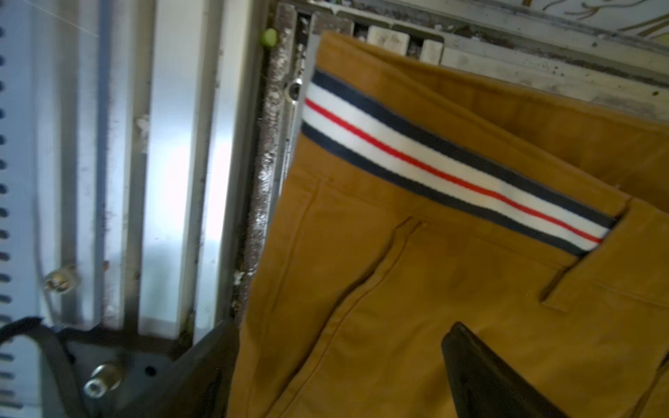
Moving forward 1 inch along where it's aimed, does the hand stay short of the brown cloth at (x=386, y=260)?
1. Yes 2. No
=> 2
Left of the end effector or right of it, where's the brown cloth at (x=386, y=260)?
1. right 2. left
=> 1
